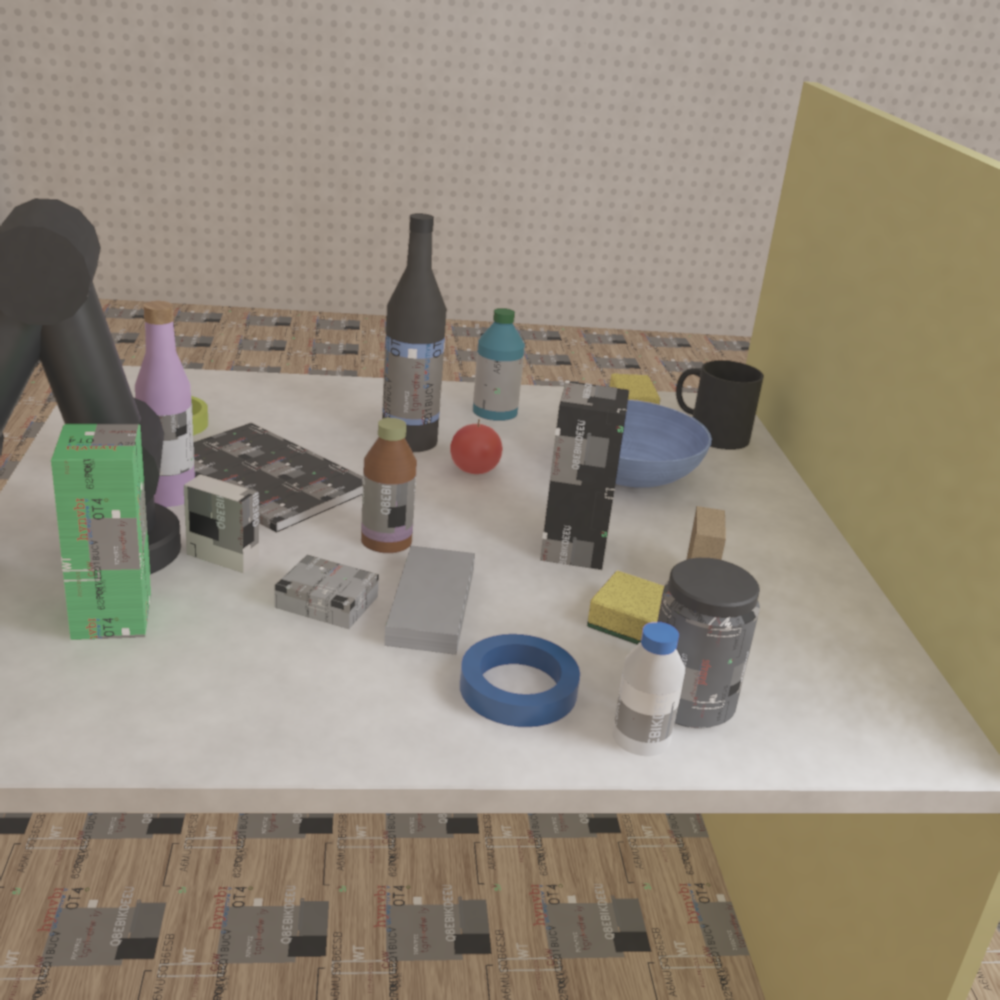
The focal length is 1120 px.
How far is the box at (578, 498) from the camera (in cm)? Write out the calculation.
Actual size ≈ 20.1 cm
Edge pixels: (569, 564), (596, 385)
Size in the image = √((596 − 569)² + (564 − 385)²) = 181 px
Depth = focal length × actual size / size in the image = 1120 × 20.1 / 181 = 124.4 cm
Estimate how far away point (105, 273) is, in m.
3.83
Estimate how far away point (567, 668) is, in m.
1.04
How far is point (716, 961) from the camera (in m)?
1.62
